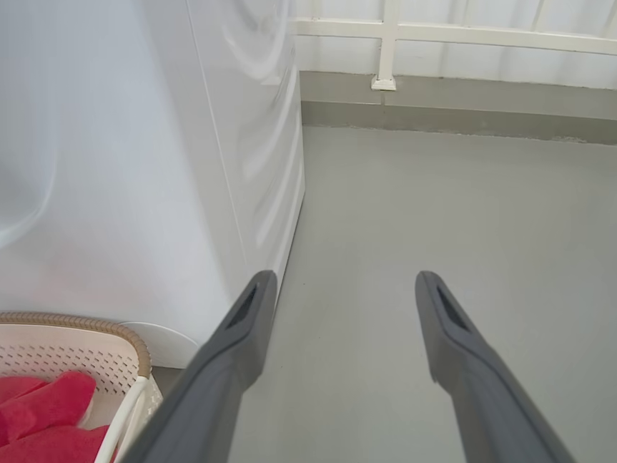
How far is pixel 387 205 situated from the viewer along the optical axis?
2.579 feet

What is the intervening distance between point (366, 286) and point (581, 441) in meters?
0.367

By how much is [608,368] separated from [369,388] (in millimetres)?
362

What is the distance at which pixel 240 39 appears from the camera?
1.104 ft

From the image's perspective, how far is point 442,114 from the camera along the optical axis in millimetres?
1013

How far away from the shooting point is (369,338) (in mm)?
532

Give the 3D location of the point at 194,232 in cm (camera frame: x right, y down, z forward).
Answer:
(-9.3, 0.1, 29.5)

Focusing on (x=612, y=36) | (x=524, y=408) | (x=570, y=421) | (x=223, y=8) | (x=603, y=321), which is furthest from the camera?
(x=612, y=36)

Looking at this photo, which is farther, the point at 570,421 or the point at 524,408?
the point at 570,421

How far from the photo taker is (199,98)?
261mm

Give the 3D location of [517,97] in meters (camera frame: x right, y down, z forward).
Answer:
(0.644, -0.414, 1.058)

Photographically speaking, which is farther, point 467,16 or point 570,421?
point 467,16

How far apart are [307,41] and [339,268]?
856 millimetres

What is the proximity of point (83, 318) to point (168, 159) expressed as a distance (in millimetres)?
266

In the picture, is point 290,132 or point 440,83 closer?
point 290,132

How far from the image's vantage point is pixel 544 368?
47.9 cm

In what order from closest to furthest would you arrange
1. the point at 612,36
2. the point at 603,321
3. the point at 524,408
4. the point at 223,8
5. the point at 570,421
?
1. the point at 524,408
2. the point at 223,8
3. the point at 570,421
4. the point at 603,321
5. the point at 612,36

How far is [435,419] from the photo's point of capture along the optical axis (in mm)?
435

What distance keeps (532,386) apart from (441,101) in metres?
0.844

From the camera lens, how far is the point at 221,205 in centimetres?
31.4

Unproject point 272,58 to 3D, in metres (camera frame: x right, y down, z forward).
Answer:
(-0.046, -0.220, 0.464)

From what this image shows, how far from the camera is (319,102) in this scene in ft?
3.458

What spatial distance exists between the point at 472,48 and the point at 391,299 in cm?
97.4
